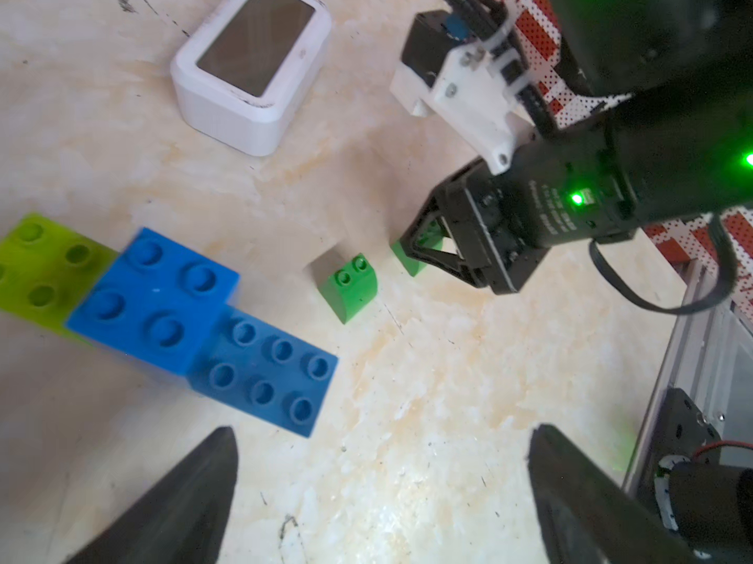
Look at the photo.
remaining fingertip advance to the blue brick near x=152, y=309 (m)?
About 0.018 metres along the axis.
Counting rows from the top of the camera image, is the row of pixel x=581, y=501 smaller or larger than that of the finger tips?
The row number is larger for pixel x=581, y=501.
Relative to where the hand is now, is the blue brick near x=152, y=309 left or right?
My answer: left.
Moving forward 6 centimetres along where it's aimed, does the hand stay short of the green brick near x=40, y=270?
nope
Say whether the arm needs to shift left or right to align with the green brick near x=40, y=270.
It's left for the green brick near x=40, y=270.
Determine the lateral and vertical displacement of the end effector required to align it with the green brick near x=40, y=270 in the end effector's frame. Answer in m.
Move 0.119 metres to the left and 0.026 metres up.
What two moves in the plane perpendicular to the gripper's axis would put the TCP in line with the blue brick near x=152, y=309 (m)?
The in-plane displacement from the gripper axis to the blue brick near x=152, y=309 amounts to 0.064 metres to the left and 0.029 metres up.
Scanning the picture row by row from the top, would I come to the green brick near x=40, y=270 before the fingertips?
Yep.
